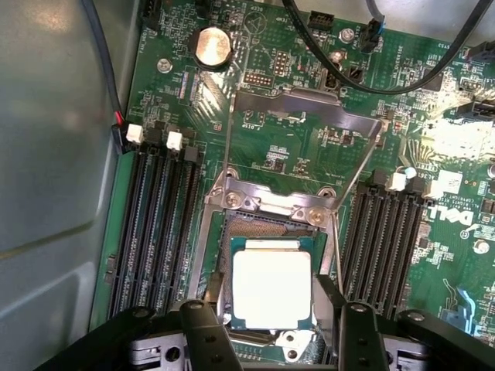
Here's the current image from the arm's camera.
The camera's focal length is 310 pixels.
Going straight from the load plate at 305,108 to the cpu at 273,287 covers 91 mm.
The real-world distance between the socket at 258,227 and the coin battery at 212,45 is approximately 100 mm.
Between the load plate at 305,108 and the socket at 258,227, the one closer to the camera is the load plate.
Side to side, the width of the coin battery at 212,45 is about 22 mm.
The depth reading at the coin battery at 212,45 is 161 mm.
